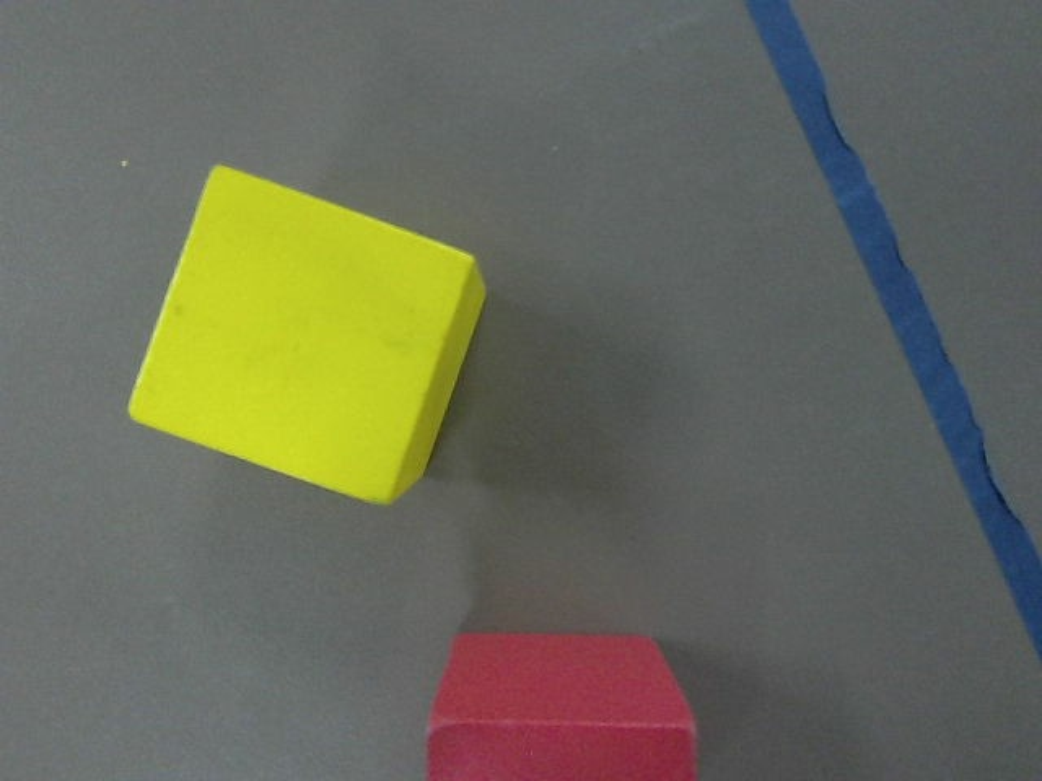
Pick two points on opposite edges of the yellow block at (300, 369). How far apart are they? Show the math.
True size ≈ 5.0 cm
Edge pixels: (265, 468), (356, 212)
Size in the image = √((356 - 265)² + (468 - 212)²) = 272 px
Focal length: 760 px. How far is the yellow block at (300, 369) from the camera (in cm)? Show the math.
Depth = focal length × true size / size in the image = 760 × 5.0 / 272 = 14.0 cm
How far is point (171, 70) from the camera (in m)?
0.187
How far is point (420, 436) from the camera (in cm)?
15.4
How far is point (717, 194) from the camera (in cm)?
18.7
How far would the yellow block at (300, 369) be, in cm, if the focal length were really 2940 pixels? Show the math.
Depth = focal length × true size / size in the image = 2940 × 5.0 / 272 = 54.0 cm
